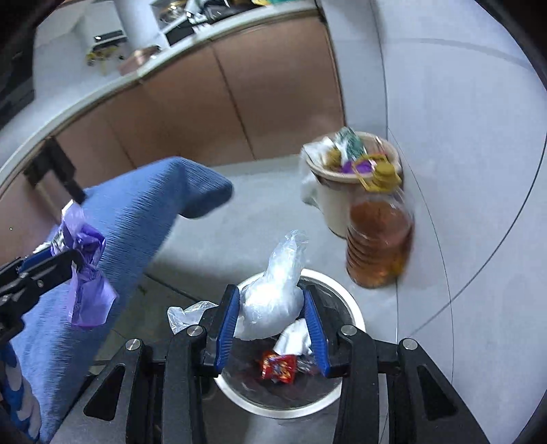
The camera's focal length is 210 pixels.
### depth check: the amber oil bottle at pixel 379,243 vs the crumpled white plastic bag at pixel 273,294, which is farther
It would be the amber oil bottle.

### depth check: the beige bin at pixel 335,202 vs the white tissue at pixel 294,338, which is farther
It would be the beige bin.

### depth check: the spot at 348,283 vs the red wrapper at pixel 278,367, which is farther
It would be the spot at 348,283.

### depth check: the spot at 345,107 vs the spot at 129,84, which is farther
It would be the spot at 129,84.

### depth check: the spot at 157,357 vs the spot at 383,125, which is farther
It would be the spot at 383,125.

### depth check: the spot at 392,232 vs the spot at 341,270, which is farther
It would be the spot at 341,270.

